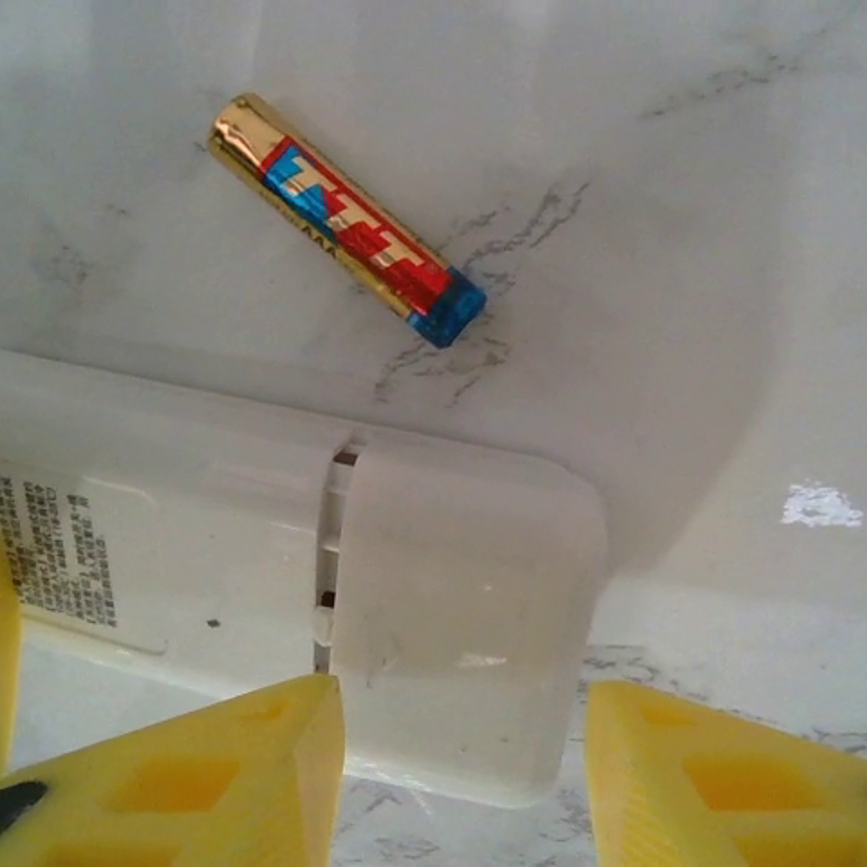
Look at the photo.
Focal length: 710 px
### The battery located at (253,139) closer than 4 inches to the fingertips?
yep

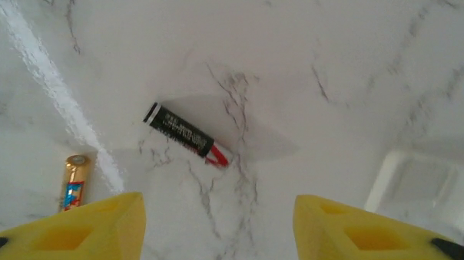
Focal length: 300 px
### The coppery-orange battery located at (77,165) closer than 6 inches to the fingertips?
yep

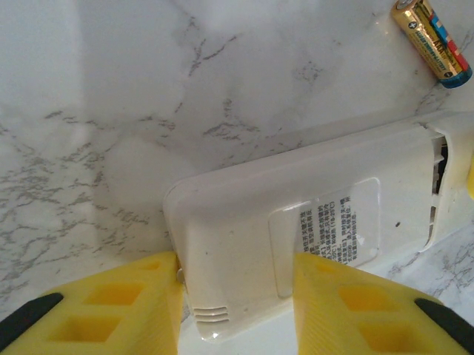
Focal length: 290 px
### The coppery battery located at (415,16) closer than 3 inches to the fingertips?
nope

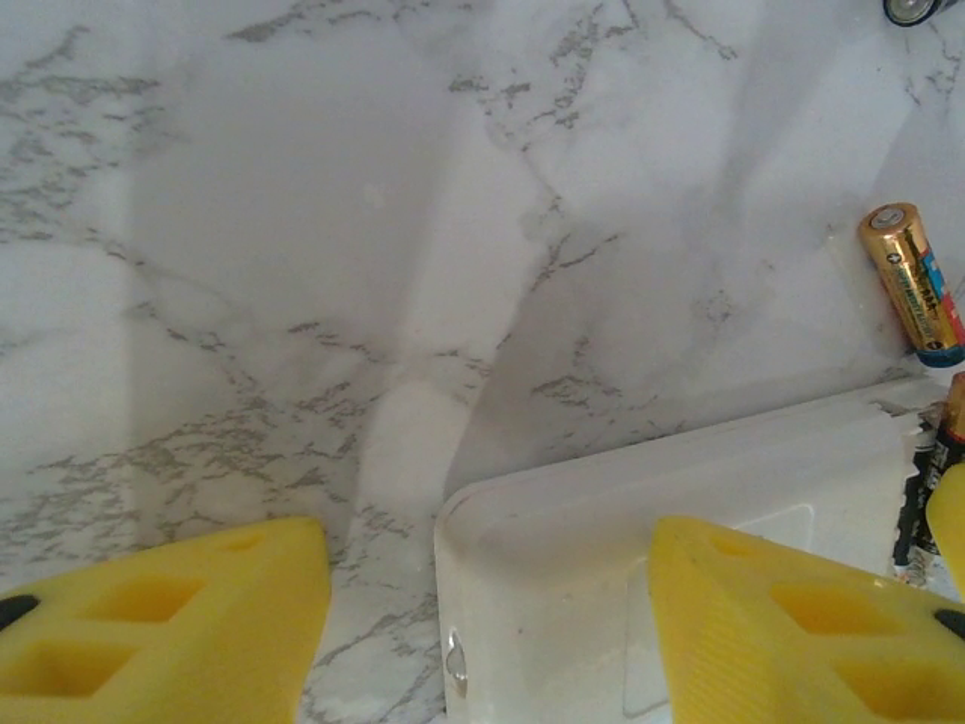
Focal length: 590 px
### The dark battery located at (950,438) closer than 3 inches to the fingertips?
nope

